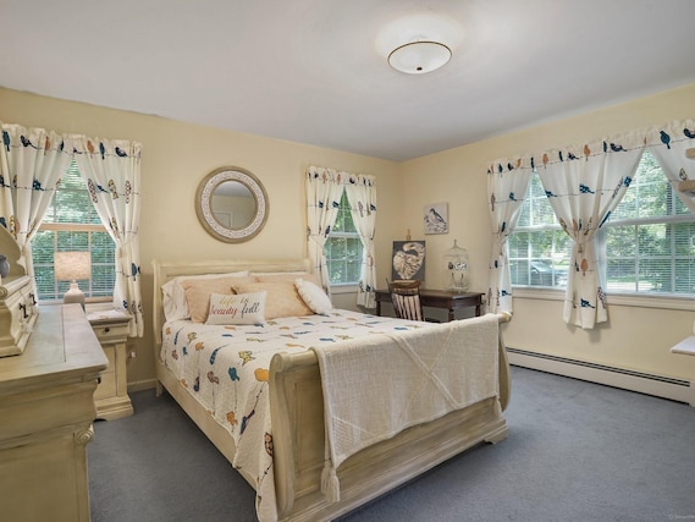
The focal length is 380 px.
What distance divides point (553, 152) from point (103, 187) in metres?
4.02

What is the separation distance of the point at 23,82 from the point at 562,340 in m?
4.91

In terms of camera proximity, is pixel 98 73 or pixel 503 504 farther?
pixel 98 73

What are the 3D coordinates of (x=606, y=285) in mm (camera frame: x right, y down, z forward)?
(2304, 218, 3452)

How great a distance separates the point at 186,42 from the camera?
224 cm

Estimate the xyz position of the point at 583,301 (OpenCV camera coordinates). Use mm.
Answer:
(2103, 360, 3459)

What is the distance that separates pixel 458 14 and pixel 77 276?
2978mm

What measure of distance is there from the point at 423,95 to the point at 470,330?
1.92 m

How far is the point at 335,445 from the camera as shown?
157 centimetres

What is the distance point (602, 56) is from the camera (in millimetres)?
2495

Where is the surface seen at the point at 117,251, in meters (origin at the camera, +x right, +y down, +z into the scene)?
(-1.91, -0.08, 3.17)

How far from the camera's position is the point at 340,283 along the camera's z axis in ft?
15.5

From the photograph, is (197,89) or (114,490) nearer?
(114,490)

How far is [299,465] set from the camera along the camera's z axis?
5.13ft

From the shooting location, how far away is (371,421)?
67.7 inches

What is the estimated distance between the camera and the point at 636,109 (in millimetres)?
3210

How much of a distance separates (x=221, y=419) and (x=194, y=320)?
1207mm

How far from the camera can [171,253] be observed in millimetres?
3516

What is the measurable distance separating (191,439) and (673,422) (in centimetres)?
321

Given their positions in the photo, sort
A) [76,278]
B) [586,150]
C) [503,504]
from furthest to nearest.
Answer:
[586,150] > [76,278] > [503,504]

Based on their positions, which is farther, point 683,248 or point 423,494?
point 683,248

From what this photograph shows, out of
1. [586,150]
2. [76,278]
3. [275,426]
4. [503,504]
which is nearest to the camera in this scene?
[275,426]

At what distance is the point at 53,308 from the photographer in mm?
2192
